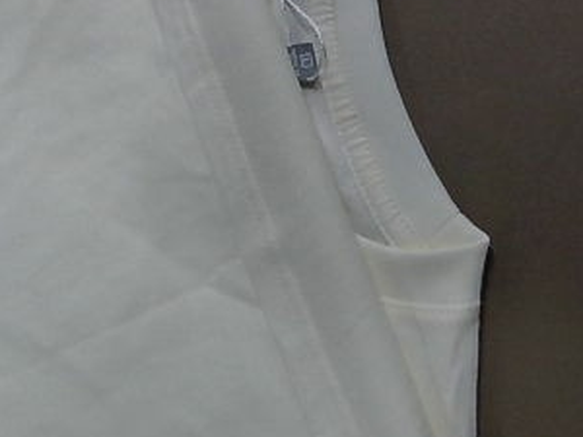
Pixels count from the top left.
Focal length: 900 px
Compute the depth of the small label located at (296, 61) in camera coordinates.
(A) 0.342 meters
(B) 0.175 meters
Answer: A
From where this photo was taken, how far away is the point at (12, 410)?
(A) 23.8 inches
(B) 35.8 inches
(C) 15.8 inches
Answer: C
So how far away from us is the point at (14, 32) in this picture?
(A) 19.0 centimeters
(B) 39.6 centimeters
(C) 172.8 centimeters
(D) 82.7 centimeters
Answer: B
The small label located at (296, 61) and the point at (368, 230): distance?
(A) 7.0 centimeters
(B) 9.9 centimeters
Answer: A
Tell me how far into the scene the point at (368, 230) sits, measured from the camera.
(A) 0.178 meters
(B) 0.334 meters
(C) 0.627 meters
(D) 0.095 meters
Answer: B
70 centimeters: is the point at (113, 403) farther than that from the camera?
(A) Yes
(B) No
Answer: B
